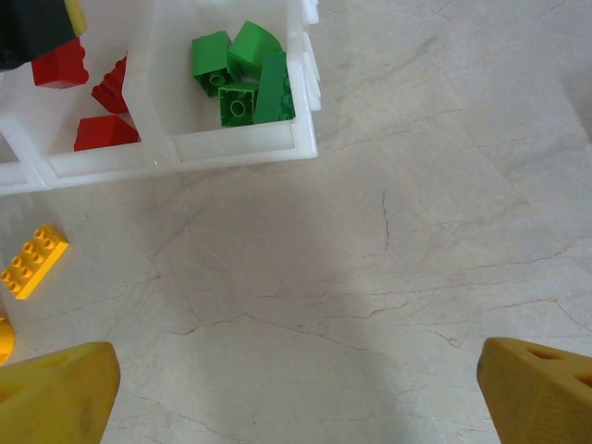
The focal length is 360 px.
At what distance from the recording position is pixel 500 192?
24.6cm

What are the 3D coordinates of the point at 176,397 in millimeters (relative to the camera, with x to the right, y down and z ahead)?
(-85, 129, 267)

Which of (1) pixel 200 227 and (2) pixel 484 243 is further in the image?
(1) pixel 200 227

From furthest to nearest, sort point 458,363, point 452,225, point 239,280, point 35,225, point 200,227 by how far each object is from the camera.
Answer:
1. point 35,225
2. point 200,227
3. point 239,280
4. point 452,225
5. point 458,363

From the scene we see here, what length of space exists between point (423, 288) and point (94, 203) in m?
0.294

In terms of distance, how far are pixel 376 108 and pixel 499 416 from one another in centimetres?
24.4

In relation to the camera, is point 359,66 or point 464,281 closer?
point 464,281

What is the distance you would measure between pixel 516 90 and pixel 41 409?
1.036ft

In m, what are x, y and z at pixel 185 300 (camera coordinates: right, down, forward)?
(-0.084, 0.061, 0.286)

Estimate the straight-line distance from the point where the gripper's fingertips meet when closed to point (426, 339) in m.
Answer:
0.170

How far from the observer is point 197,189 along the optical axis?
1.021 ft

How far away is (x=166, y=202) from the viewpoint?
0.316 metres

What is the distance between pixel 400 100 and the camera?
0.284 meters

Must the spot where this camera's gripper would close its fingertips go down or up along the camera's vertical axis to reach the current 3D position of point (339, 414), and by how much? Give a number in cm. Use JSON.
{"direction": "down", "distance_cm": 9.0}

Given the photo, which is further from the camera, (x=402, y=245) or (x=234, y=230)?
(x=234, y=230)

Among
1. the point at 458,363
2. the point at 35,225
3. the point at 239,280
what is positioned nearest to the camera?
the point at 458,363

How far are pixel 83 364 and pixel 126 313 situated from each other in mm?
239

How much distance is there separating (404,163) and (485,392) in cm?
20.0

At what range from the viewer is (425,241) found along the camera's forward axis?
250mm

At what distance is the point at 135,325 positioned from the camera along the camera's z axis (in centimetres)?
29.2

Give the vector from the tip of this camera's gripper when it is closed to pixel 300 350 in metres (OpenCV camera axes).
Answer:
(0.004, 0.053, 0.160)

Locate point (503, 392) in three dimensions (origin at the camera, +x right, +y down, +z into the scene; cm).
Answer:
(4.9, 3.9, 8.4)

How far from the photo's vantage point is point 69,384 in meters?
0.075

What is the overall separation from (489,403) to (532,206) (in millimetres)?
195

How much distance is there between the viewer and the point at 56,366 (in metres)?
0.076

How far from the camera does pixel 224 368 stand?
26.3 cm

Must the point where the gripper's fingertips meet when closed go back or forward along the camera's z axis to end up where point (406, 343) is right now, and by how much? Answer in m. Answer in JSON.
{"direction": "forward", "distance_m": 0.143}
